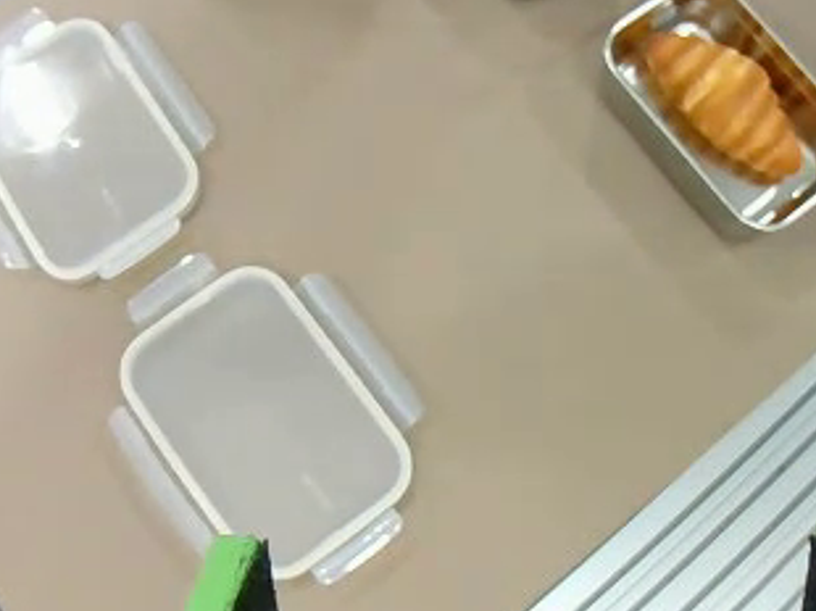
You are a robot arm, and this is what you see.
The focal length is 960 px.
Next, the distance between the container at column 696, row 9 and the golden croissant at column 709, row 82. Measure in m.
0.073
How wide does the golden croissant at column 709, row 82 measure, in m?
0.069
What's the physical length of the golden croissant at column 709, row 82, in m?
0.142
